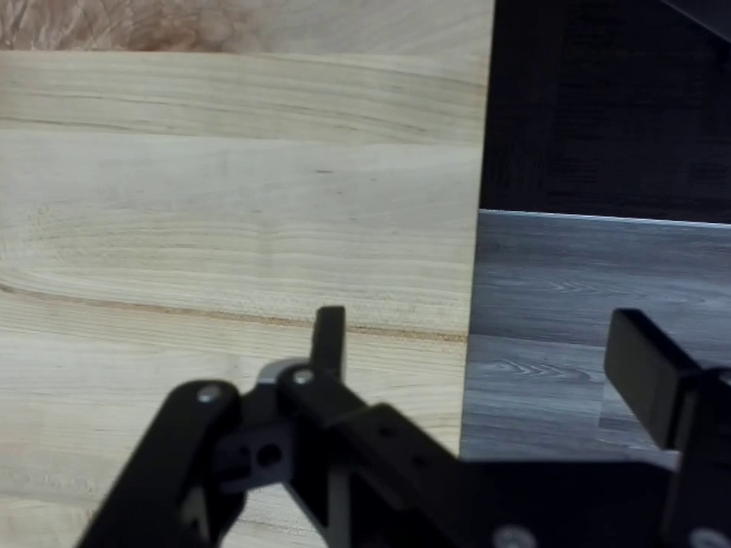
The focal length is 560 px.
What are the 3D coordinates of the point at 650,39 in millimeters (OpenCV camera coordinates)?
(513, -422, 999)

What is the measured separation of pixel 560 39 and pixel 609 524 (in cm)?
110.9

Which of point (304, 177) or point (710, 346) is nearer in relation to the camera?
point (304, 177)

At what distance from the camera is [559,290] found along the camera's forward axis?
1.154 m

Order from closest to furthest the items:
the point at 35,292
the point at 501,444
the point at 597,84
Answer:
the point at 35,292
the point at 597,84
the point at 501,444

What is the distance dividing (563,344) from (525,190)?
0.340 metres

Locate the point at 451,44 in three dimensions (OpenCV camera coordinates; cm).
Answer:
(4.2, -11.1, 26.9)

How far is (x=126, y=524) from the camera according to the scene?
3.15 inches

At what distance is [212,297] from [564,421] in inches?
42.89

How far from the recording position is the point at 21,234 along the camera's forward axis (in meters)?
0.345

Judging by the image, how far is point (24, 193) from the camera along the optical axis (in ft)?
1.105

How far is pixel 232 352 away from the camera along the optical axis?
337 millimetres

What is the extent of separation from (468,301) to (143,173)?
195mm

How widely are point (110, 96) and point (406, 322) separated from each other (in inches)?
8.07

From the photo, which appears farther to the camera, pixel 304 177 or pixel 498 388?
pixel 498 388

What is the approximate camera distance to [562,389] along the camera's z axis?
121.0cm

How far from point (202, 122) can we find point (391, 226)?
0.116m

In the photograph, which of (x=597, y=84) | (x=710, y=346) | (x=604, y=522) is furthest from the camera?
(x=710, y=346)

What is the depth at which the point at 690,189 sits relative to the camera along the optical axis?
1.053 meters

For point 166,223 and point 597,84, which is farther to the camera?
point 597,84

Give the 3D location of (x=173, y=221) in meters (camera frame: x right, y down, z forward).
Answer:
(-0.110, -0.030, 0.322)

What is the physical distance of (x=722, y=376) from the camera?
0.389ft

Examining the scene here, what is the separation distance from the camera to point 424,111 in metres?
0.279
